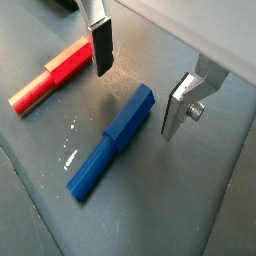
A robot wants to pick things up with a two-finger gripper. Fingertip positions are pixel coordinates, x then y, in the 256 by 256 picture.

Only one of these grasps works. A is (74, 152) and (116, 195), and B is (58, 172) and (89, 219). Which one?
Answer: A

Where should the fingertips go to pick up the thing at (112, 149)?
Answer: [[100, 126], [133, 161]]

